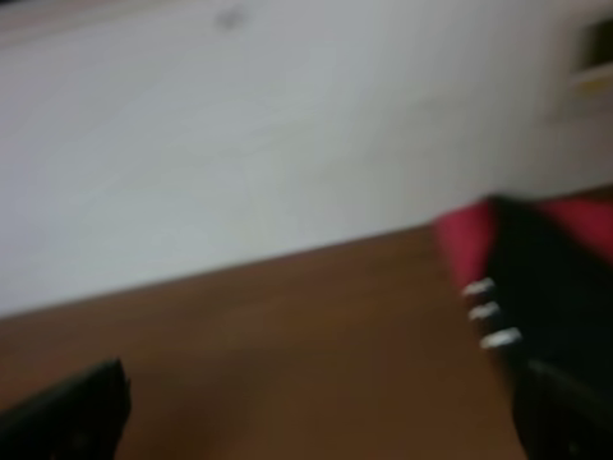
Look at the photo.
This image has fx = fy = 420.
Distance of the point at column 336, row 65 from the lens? Roughly 0.458 m.
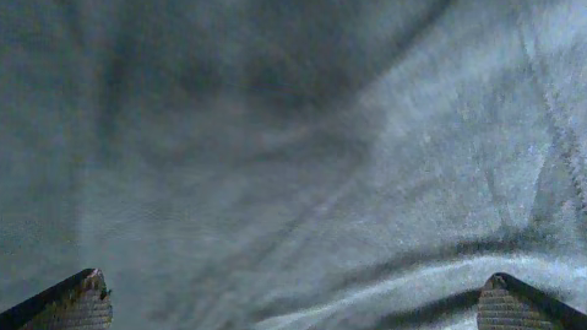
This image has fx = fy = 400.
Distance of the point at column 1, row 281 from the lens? Roughly 0.227 m.
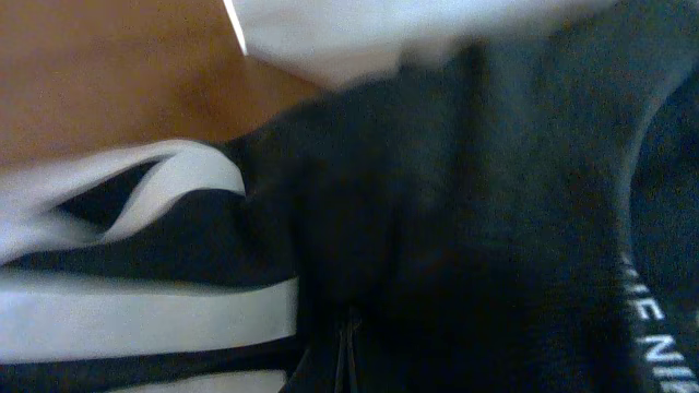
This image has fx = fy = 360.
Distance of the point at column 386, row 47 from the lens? Roughly 0.222 m.
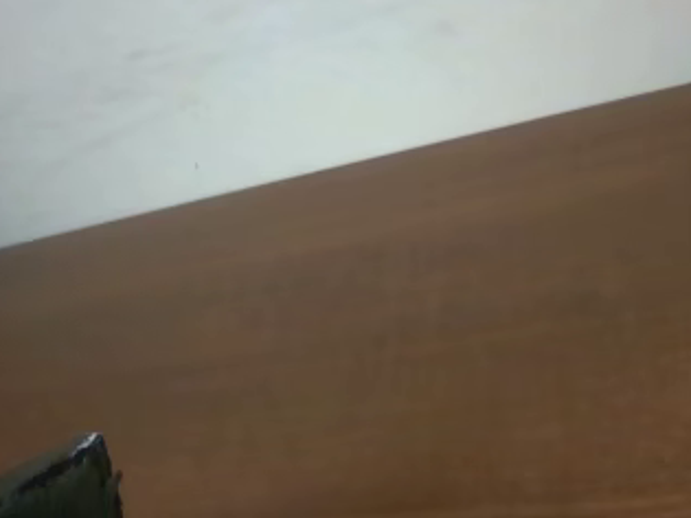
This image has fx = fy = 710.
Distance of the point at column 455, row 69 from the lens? Roughly 0.590 m.
